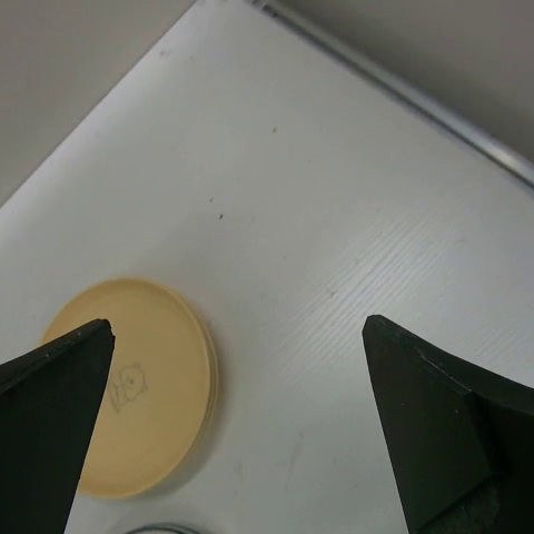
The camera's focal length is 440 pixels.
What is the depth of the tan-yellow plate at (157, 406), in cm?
41.5
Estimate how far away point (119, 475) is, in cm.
40.8
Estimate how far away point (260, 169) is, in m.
0.459
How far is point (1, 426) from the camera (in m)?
0.084
